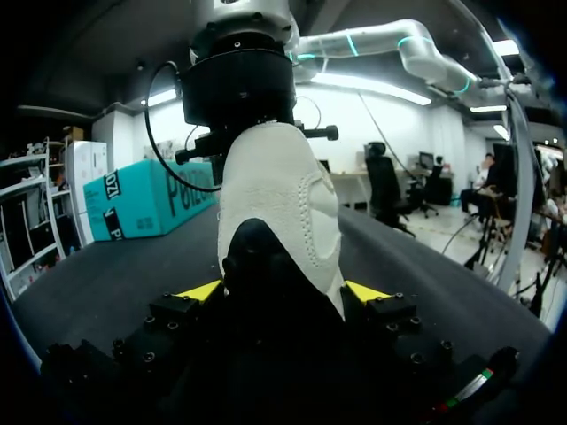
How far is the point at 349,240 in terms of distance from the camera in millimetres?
235

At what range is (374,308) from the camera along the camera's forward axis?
63 millimetres

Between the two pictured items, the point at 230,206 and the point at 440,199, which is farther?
the point at 440,199

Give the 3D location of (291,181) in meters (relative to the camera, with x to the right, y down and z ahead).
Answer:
(0.004, -0.016, 0.084)

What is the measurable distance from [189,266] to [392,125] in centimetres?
429.5

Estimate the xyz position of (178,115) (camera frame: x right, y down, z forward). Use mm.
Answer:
(-1963, -1892, 2705)

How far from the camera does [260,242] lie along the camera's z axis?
0.268ft

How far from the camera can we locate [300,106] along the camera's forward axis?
2.895 m

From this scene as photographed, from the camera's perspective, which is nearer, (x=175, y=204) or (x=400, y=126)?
(x=175, y=204)

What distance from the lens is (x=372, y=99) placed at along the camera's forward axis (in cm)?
298.5

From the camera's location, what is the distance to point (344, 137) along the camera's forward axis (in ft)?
10.141

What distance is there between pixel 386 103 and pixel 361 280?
14.316 ft

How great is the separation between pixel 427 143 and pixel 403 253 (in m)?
4.957

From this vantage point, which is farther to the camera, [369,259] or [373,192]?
[373,192]

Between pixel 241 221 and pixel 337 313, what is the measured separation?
0.068 metres

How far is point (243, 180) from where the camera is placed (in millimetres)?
87

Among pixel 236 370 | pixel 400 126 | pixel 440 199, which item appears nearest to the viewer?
pixel 236 370

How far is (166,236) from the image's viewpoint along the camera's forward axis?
12.60 inches

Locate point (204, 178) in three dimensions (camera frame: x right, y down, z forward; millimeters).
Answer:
(-273, -132, 590)

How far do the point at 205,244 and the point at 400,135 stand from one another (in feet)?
14.249

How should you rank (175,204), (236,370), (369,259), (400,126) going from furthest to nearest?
(400,126)
(175,204)
(369,259)
(236,370)

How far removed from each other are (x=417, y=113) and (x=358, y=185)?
2.663 m

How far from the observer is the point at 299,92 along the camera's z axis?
284.8cm
